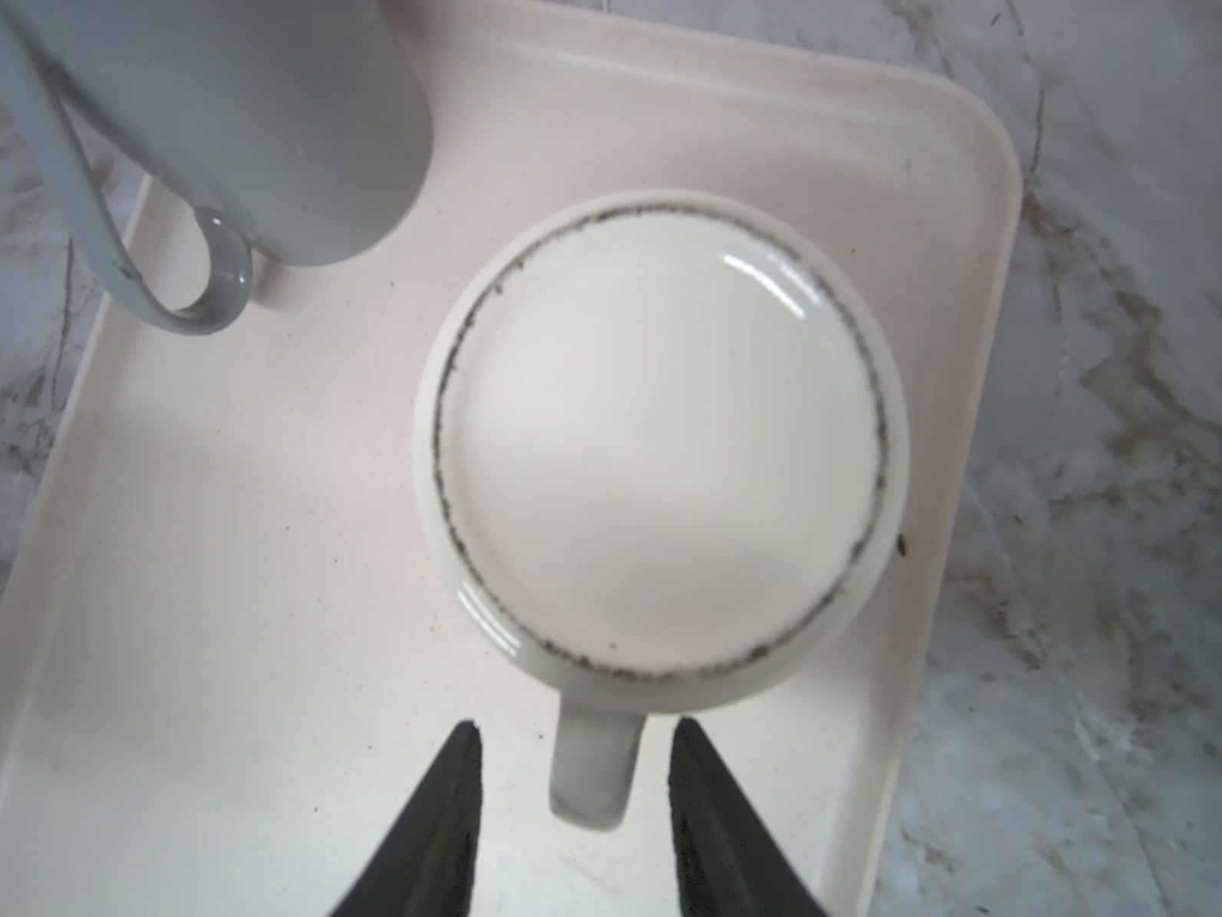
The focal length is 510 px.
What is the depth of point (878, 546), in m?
0.077
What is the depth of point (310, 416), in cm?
17.3
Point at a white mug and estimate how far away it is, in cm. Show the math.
Position in the image: (661, 425)
Endpoints: (550, 217), (770, 684)
Size in the image = sqrt((770 - 550)**2 + (684 - 217)**2) = 516 px
Real size ~ 7.7 cm
Depth = focal length * real size / size in the image = 510 * 7.7 / 516 = 7.6 cm
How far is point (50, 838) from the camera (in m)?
0.169
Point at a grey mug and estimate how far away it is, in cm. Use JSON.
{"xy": [264, 103], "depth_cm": 11.9}
